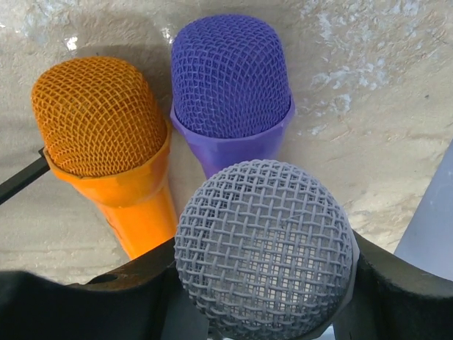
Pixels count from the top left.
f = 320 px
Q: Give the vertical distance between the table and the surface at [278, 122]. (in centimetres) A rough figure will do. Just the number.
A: 4
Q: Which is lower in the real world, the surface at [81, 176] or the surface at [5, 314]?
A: surface at [81, 176]
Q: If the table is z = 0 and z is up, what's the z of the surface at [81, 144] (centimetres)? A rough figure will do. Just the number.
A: 4
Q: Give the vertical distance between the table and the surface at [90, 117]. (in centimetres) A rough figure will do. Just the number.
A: 4
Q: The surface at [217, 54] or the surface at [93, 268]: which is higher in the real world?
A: surface at [217, 54]
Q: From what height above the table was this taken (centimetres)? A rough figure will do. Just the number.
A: 14
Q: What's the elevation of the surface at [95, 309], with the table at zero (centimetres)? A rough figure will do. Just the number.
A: 12
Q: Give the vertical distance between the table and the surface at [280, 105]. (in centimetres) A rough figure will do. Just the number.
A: 4
